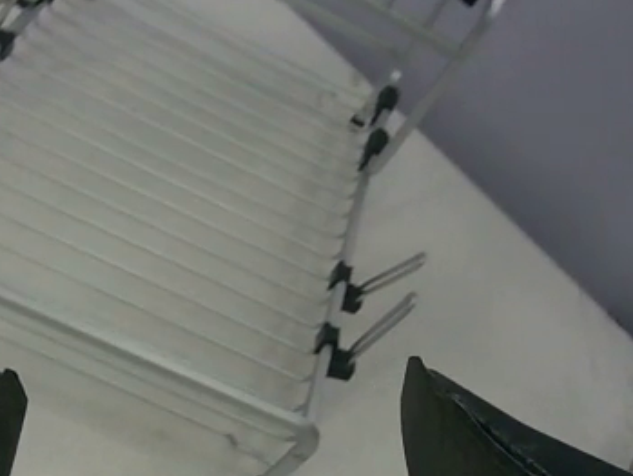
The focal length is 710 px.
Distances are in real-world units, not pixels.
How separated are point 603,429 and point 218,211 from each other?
390 mm

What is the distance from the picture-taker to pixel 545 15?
73.0cm

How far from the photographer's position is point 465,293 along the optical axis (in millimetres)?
671

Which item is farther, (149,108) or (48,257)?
(149,108)

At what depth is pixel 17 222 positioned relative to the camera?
1.646 ft

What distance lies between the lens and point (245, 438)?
476 mm

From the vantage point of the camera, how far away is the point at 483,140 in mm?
816

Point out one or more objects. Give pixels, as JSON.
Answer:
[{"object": "silver wire dish rack", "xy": [122, 211]}]

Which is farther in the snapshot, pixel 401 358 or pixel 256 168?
pixel 256 168

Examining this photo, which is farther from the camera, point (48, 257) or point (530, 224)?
point (530, 224)

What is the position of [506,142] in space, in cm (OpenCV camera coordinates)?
(20.3, -10.1, 80.0)

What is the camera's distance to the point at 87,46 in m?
0.652

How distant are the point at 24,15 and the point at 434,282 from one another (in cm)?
41.3

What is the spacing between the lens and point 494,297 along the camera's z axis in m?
0.686

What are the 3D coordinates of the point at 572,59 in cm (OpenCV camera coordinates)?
(24.5, -17.1, 73.1)

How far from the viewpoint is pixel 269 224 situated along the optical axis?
61.3cm

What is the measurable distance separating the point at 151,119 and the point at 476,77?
14.23 inches

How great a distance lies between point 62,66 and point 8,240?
20.1 cm
